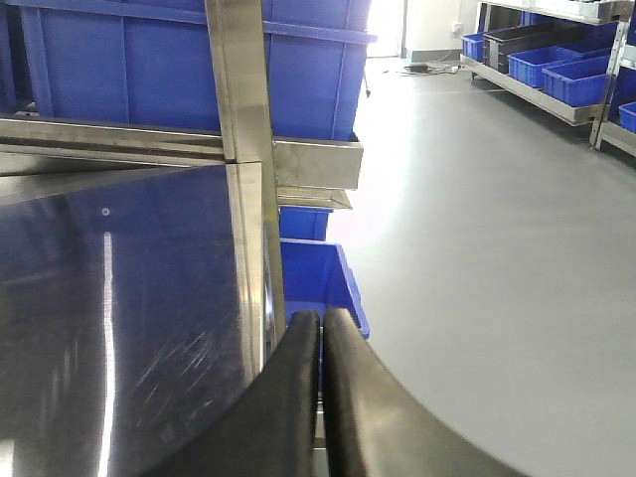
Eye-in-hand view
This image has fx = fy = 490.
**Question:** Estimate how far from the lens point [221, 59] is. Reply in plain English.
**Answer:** Depth: 2 feet.

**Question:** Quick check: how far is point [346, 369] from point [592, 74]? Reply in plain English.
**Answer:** Approximately 12 feet.

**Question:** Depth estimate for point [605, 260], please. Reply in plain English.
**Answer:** The depth is 6 feet.

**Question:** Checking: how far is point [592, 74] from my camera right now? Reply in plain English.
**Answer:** That's 10 feet.

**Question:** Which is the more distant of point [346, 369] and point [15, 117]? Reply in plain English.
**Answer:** Farther: point [15, 117]

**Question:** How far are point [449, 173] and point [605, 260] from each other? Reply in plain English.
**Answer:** roughly 3 feet

